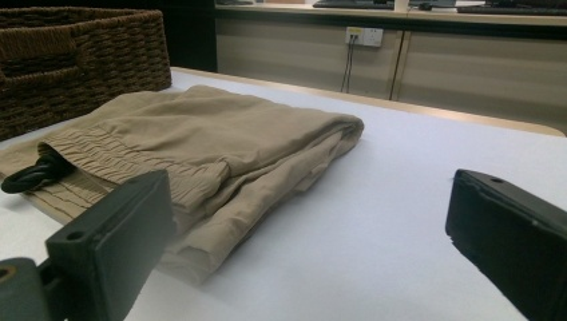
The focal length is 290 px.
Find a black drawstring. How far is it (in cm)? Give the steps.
Location: (32, 175)
Edge pixels: (31, 166), (42, 185)
Apparent size = √((42 − 31)² + (185 − 166)²) = 22 px
Physical size ≈ 1.8 cm
Distance = focal length × physical size ÷ apparent size = 290 × 1.8 ÷ 22 = 23.7 cm
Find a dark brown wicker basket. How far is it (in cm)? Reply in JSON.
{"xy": [82, 60], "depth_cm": 37.7}
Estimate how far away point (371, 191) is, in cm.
25.3
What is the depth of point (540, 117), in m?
1.250
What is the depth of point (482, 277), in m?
0.177
